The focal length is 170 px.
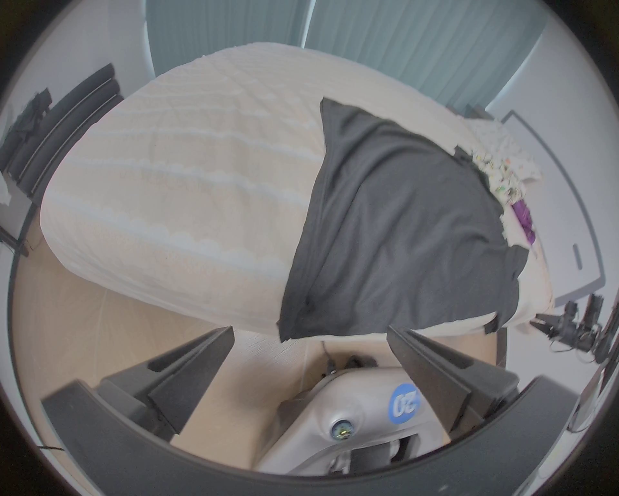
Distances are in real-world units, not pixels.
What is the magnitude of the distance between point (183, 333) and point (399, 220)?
650 mm

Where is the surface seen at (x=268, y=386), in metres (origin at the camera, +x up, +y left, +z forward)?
(-0.436, 0.129, 0.431)

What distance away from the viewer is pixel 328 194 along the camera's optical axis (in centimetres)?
17.6

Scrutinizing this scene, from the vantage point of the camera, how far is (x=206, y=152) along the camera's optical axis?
166 millimetres

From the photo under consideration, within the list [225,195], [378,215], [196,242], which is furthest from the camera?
[378,215]

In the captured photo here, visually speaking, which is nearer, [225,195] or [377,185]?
[225,195]

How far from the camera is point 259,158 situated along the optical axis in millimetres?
180

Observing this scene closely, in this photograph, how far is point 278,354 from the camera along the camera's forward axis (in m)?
0.47

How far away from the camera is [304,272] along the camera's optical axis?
0.14 meters

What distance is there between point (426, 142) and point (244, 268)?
0.47 meters

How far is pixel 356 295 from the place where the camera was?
0.15 metres

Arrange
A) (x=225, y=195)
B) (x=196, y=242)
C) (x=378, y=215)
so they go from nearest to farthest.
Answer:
(x=196, y=242)
(x=225, y=195)
(x=378, y=215)

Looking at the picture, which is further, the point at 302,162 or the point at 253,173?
the point at 302,162

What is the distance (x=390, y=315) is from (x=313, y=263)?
9.5 cm

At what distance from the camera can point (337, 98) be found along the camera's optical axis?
0.30 meters

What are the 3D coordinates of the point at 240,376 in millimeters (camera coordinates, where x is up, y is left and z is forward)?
(-402, 217, 425)

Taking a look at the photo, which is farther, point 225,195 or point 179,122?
point 179,122

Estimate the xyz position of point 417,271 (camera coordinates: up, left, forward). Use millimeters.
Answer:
(-25, -120, 166)

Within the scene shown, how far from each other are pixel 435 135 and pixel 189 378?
2.296 ft

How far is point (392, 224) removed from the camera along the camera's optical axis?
0.18 meters

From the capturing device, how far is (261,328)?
0.19 metres

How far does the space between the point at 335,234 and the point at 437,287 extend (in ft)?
0.46
